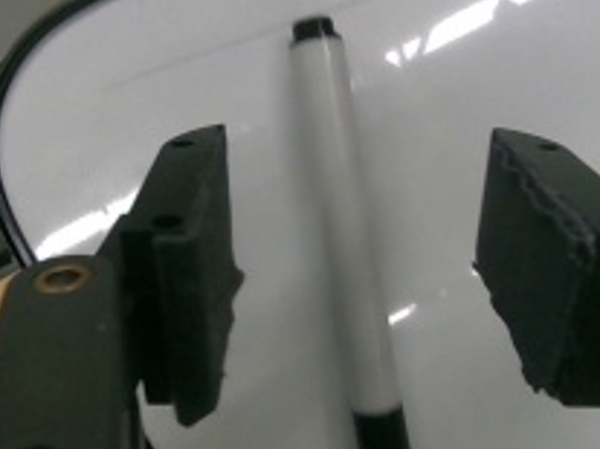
### the depth at the white marker at (343, 250)? No need to be exact.
About 13 cm

### Looking at this photo, what's the depth of the spot at pixel (404, 108)? No need to be exact.
About 13 cm

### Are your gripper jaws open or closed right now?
They are open, with a wide gap between them.

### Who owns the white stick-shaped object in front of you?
I can't tell from the photo.

### How far back from the lens is the spot at pixel (595, 123)? No need to be exact.
About 14 cm

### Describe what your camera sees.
A white, marker-like stick with black ends lies on a shiny white surface between two dark gripper jaws.

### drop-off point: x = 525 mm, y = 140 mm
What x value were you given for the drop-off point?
525 mm

